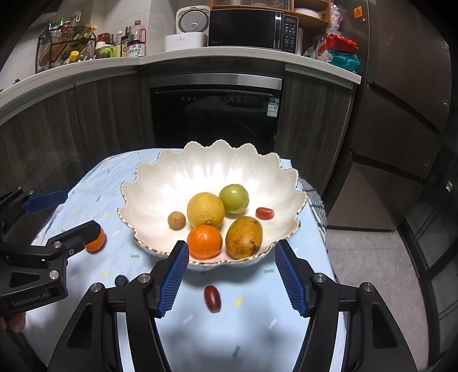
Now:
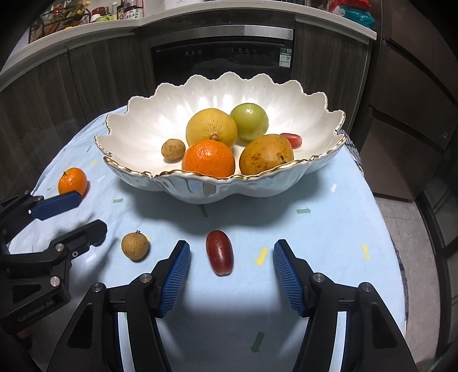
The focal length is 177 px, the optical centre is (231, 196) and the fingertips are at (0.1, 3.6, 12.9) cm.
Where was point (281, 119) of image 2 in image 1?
[260, 190]
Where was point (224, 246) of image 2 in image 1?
[215, 295]
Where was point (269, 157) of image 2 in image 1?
[244, 243]
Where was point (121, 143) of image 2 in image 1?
[136, 211]
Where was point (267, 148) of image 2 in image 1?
[243, 236]
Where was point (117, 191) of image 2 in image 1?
[133, 247]
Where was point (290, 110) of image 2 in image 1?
[267, 182]
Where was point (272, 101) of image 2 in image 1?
[254, 173]
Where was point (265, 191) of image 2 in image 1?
[241, 265]
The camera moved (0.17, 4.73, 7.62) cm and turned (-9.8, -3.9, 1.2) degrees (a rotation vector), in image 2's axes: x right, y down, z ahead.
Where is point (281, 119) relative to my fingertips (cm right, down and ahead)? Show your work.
In image 1: (260, 190)
Lens distortion: too large to triangulate
Depth by eye ≈ 24.3 cm
Right of the camera ≈ 7.6 cm
Down from the camera ≈ -11.7 cm
From the fingertips = (right, down, depth) - fingertips = (7.6, -11.7, 24.3) - (0.1, 3.6, 12.9) = (7.5, -15.3, 11.4) cm
Would closing now pinch that exact spot? no
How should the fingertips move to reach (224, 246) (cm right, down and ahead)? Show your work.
In image 1: (215, 295)
Lens distortion: too large to triangulate
Depth by eye ≈ 11.8 cm
Right of the camera = (x - centre x) * depth / focal length = (224 - 231) * 11.8 / 177 = -0.5 cm
Down from the camera = (y - centre y) * depth / focal length = (246 - 196) * 11.8 / 177 = 3.3 cm
From the fingertips = (right, down, depth) - fingertips = (-0.5, 3.3, 11.8) - (0.1, 3.6, 12.9) = (-0.6, -0.3, -1.1) cm
Would closing now pinch that exact spot? yes
